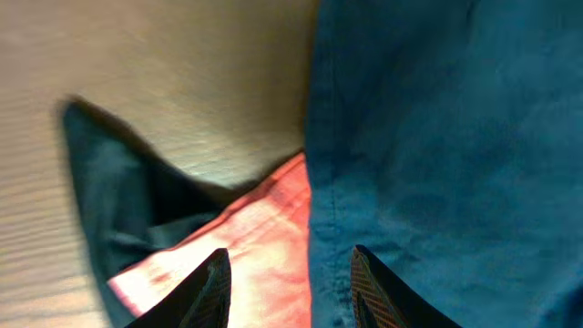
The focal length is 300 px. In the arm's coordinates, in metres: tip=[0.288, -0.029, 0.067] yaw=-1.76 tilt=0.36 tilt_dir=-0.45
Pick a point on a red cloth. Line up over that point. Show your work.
Red cloth: pixel (260, 228)
Spot straight below the gripper: (277, 213)
Error right in the picture ~ -0.010 m
Error up in the picture ~ -0.008 m
Picture right, in the arm's axes = (cos(yaw), sin(yaw)) = (cos(-1.76), sin(-1.76)) = (-0.188, -0.982)
Picture up, in the arm's axes = (-sin(yaw), cos(yaw)) = (0.982, -0.188)
Move = error right * picture right + error up * picture up = -0.010 * (-0.188, -0.982) + (-0.008) * (0.982, -0.188) = (-0.006, 0.011) m
New position = tip + move = (0.288, -0.029) + (-0.006, 0.011) = (0.282, -0.018) m
Distance to move = sqrt((-0.006)**2 + 0.011**2) = 0.013 m
Lined up already (within 0.02 m)? 0.013 < 0.02, so yes
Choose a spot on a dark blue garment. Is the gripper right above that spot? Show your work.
Dark blue garment: pixel (444, 138)
Spot straight below the gripper: (277, 213)
Error right in the picture ~ 0.077 m
Error up in the picture ~ 0.043 m
Picture right, in the arm's axes = (cos(yaw), sin(yaw)) = (cos(-1.76), sin(-1.76)) = (-0.188, -0.982)
Picture up, in the arm's axes = (-sin(yaw), cos(yaw)) = (0.982, -0.188)
Move = error right * picture right + error up * picture up = 0.077 * (-0.188, -0.982) + 0.043 * (0.982, -0.188) = (0.028, -0.084) m
New position = tip + move = (0.288, -0.029) + (0.028, -0.084) = (0.316, -0.113) m
Distance to move = sqrt(0.028**2 + (-0.084)**2) = 0.089 m
Lined up (within 0.02 m)? 0.089 >= 0.02, so no
